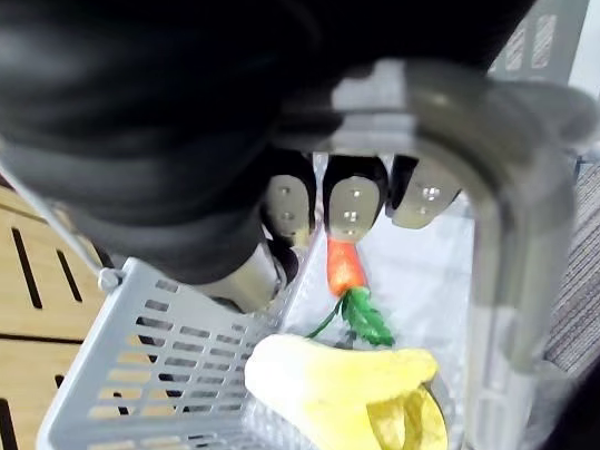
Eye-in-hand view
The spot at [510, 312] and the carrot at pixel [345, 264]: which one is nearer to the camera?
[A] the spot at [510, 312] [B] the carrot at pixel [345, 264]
[A] the spot at [510, 312]
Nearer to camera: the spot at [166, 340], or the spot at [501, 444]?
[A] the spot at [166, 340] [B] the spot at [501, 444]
[B] the spot at [501, 444]
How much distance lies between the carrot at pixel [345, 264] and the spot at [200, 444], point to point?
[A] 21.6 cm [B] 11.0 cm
[A] 21.6 cm
